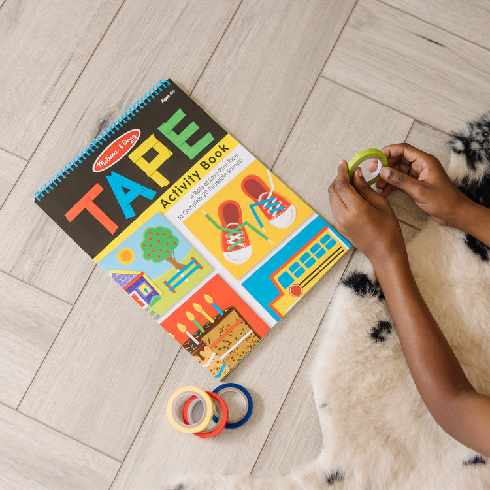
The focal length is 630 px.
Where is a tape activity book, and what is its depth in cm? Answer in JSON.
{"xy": [191, 227], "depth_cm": 90.6}
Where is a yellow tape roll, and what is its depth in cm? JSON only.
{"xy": [178, 417], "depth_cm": 85.8}
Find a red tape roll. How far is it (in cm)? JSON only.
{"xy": [219, 420], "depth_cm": 86.9}
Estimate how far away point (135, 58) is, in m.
0.948
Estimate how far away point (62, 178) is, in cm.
91.7
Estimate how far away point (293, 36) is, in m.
0.949
